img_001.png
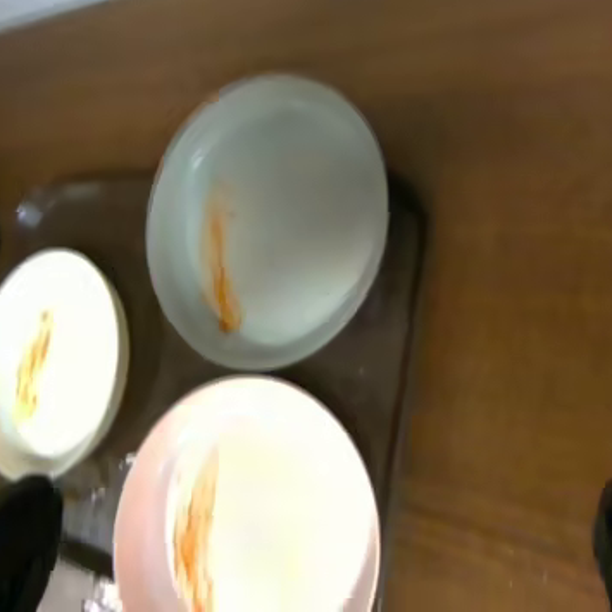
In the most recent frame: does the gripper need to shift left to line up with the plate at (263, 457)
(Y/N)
Y
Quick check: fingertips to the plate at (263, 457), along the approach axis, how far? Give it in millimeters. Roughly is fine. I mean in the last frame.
210 mm
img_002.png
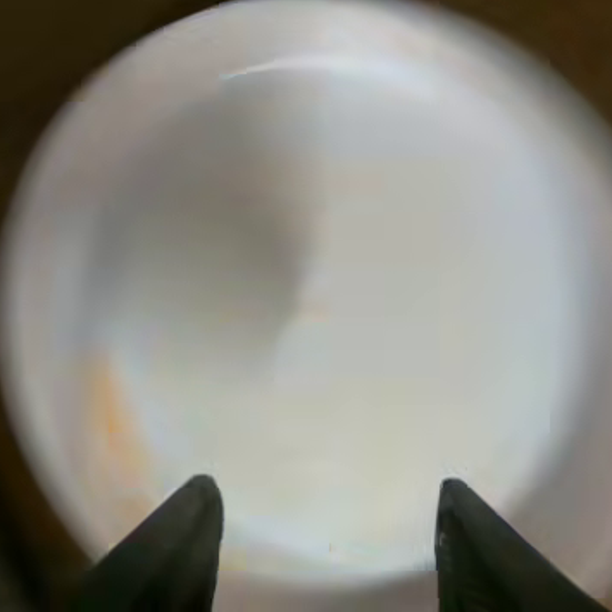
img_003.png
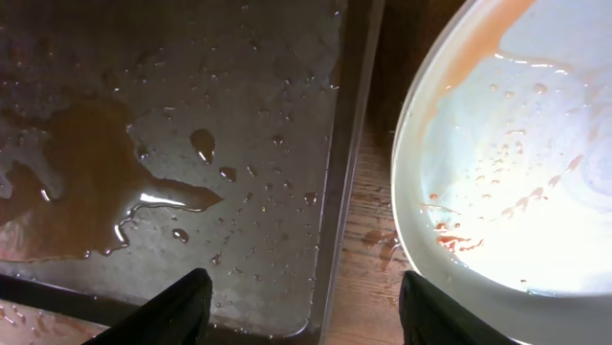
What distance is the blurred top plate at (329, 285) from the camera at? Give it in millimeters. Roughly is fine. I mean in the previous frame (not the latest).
165 mm
